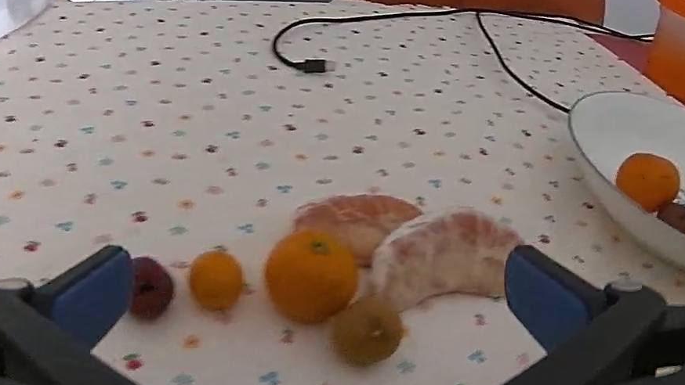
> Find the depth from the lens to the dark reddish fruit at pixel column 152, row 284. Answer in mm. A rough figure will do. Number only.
218
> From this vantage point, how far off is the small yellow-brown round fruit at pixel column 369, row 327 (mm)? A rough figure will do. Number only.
213
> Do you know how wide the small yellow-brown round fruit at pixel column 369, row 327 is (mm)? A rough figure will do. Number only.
28
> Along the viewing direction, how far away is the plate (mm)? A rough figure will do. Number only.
399
